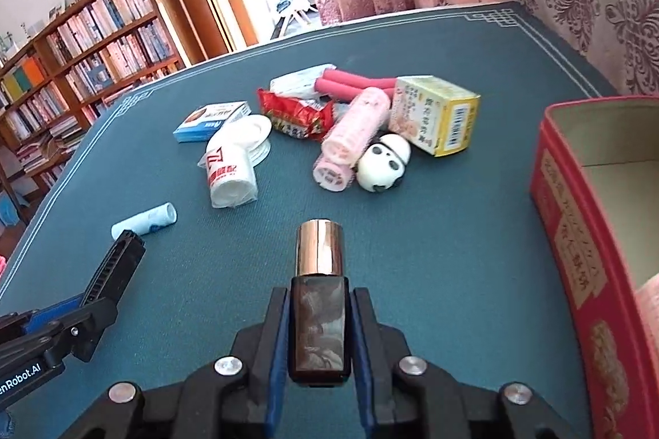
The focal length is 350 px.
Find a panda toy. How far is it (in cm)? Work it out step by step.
Position in the image: (380, 168)
Edges: (362, 155), (404, 171)
Size in the image = sqrt((404 - 362)**2 + (171 - 155)**2) = 45 px
Physical size ~ 3.1 cm
Depth = focal length * physical size / size in the image = 350 * 3.1 / 45 = 24.1 cm
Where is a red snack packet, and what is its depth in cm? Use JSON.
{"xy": [304, 119], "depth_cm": 31.1}
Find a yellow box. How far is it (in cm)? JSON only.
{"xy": [434, 112], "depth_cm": 22.7}
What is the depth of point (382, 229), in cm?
22.9
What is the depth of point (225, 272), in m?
0.242
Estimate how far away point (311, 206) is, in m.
0.263
